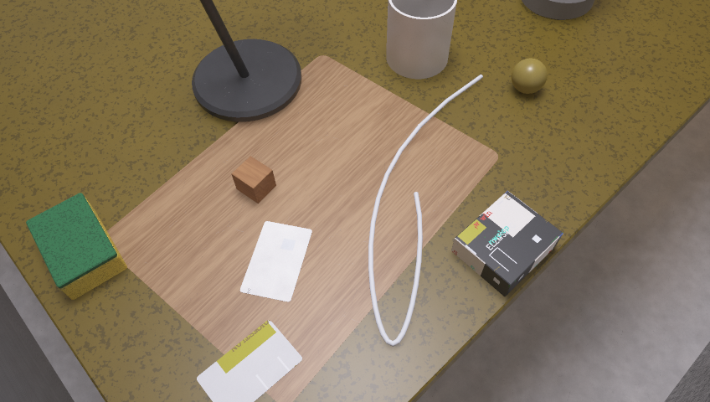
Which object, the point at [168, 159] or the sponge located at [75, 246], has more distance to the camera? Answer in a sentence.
Between the point at [168, 159] and the sponge located at [75, 246], the object deeper in the scene is the point at [168, 159].
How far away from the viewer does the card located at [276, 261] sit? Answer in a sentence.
Looking through the camera, the card located at [276, 261] is about 58.5 cm away.
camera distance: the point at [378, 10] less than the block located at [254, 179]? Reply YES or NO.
NO.
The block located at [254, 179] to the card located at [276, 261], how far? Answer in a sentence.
The distance from the block located at [254, 179] to the card located at [276, 261] is 9.4 cm.
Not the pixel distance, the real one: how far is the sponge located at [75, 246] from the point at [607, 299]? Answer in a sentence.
A straight line from the sponge located at [75, 246] to the point at [607, 299] would be 130.7 cm long.
